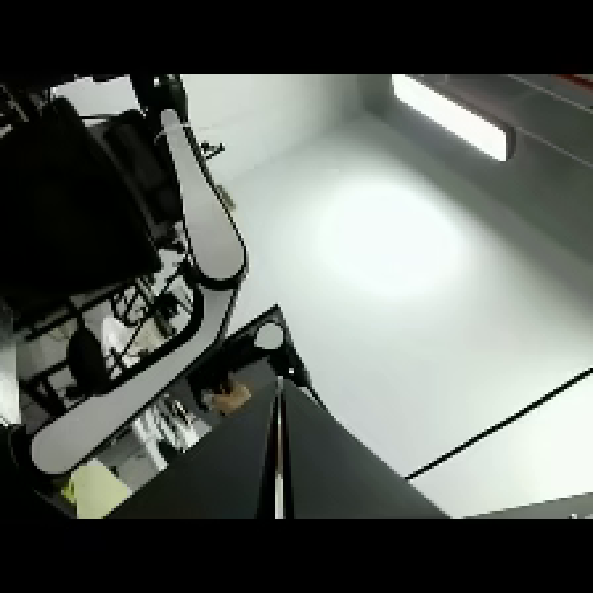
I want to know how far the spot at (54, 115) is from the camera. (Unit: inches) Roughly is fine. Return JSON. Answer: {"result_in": 60}
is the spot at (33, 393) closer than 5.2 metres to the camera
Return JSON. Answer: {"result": true}
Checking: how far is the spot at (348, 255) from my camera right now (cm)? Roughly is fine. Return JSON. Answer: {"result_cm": 404}
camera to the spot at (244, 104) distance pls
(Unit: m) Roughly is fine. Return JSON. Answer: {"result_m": 4.36}
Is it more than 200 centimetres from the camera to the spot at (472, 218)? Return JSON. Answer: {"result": true}
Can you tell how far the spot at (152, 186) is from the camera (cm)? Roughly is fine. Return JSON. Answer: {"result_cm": 166}
